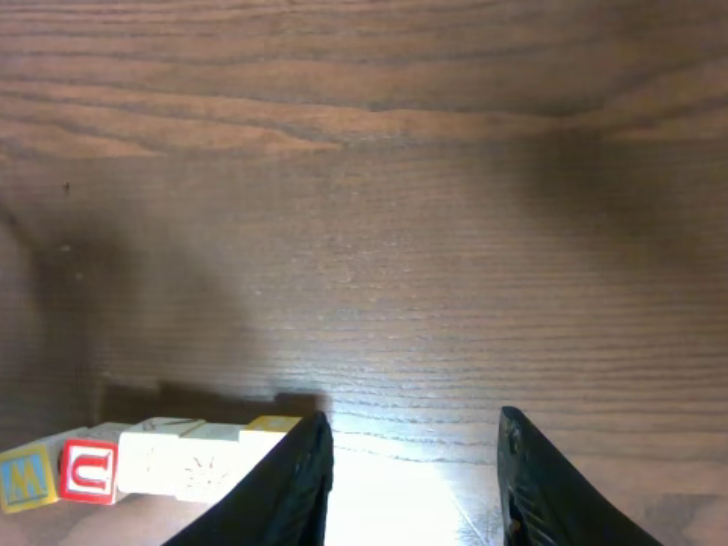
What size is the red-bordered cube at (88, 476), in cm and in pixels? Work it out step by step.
True size: about 2.9 cm
Edge pixels: (86, 502), (91, 441)
Apparent size = sqrt((91 - 86)^2 + (502 - 441)^2) = 61 px
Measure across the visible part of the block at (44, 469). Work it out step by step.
True size: about 3.1 cm
Edge pixels: (36, 441), (53, 501)
Apparent size = sqrt((53 - 36)^2 + (501 - 441)^2) = 62 px
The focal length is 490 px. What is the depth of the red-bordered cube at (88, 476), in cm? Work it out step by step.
Depth = focal length * true size / apparent size = 490 * 2.9 / 61 = 23.3 cm
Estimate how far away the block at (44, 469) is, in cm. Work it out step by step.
Depth = focal length * true size / apparent size = 490 * 3.1 / 62 = 24.5 cm
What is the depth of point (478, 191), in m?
0.260
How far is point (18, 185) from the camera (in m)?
0.285
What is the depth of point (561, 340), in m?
0.253
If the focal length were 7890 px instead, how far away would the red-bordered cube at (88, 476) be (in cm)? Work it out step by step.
Depth = focal length * true size / apparent size = 7890 * 2.9 / 61 = 375.1 cm
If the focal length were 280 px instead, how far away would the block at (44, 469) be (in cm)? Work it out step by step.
Depth = focal length * true size / apparent size = 280 * 3.1 / 62 = 14.0 cm
